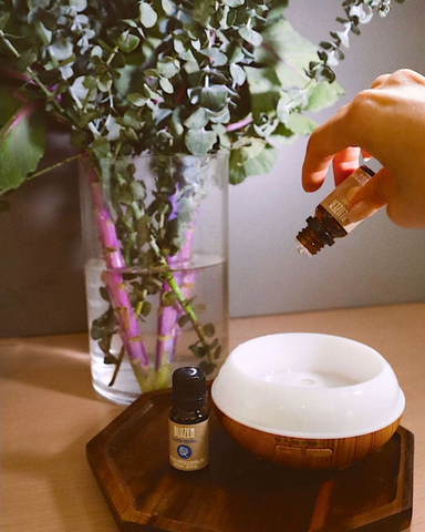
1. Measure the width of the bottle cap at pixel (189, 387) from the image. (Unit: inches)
0.9
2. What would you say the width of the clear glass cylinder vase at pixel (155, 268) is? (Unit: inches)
4.6
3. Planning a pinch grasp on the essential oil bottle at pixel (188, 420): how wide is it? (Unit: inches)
1.1
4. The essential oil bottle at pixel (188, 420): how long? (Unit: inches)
2.8
